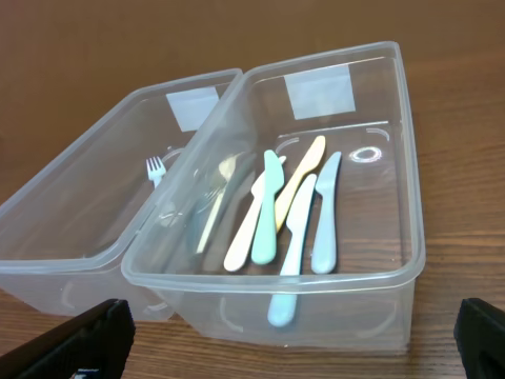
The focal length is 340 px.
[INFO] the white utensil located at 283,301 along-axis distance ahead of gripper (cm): 8
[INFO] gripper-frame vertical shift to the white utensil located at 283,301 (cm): 7 down
